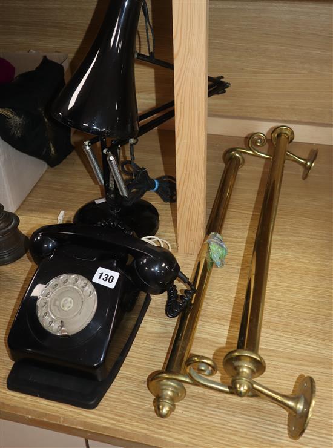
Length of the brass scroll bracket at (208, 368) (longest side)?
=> It's 0.186 metres long.
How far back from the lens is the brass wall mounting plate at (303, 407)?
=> Maybe 0.820 metres.
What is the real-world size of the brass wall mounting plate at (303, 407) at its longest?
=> Probably 0.072 metres.
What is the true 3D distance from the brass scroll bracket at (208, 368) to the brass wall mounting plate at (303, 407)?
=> The distance is about 0.114 metres.
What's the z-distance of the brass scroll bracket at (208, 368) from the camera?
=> Estimated at 0.827 metres.
